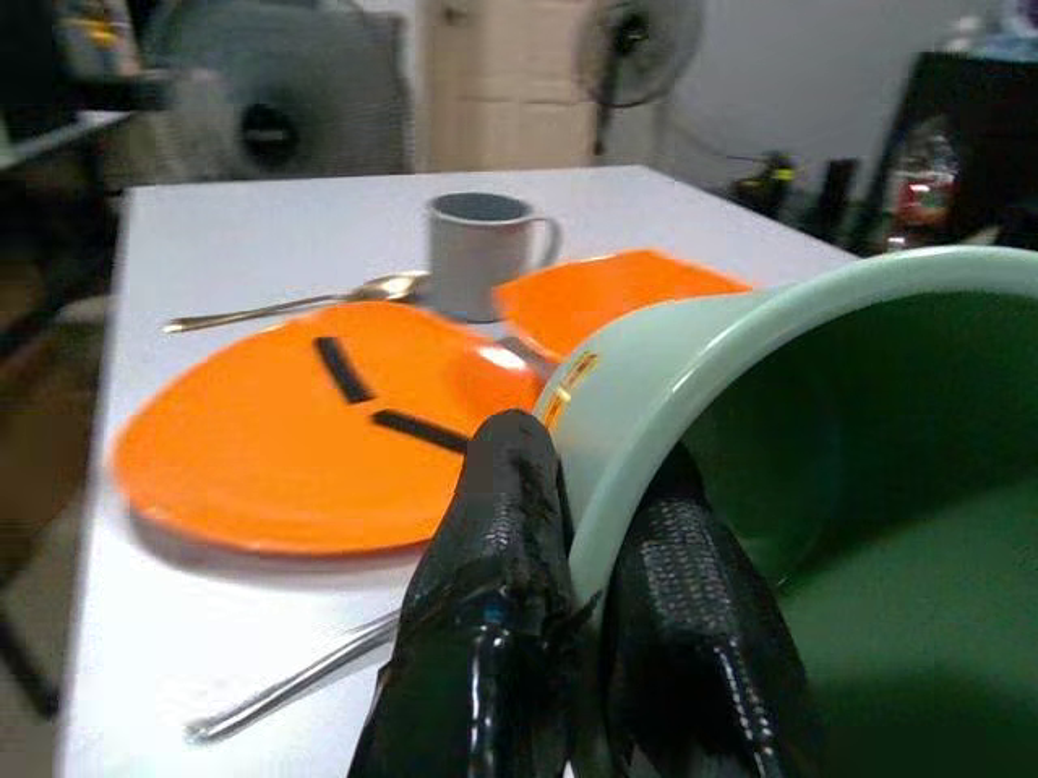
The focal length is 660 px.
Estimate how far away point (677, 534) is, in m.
0.063
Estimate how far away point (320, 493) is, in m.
0.310
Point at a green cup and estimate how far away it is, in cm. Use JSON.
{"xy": [855, 503], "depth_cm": 13.8}
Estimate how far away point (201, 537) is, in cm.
27.6
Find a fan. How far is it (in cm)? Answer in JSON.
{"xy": [286, 88], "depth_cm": 96.0}
